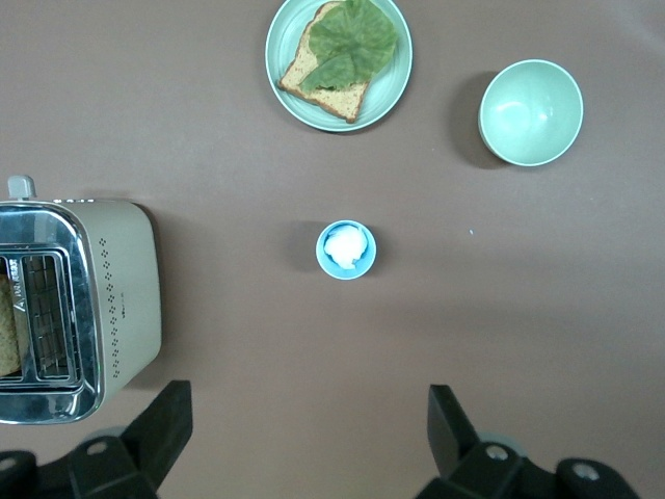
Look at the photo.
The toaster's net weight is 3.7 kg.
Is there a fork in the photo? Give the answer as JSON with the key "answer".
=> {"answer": "no"}
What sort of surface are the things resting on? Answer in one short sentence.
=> They are on a plain, smooth, greyish-brown surface.
From the camera, how far is the point at (x=345, y=251)? Answer in centimeters.
=> 56.4
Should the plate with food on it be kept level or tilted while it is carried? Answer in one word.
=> Level
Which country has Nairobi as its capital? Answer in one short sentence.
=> Nairobi is the capital of Kenya.
So which is further, the point at (x=363, y=232) or the point at (x=97, y=398)?
=> point at (x=363, y=232)
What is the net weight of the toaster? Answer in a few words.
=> 3.7 kg
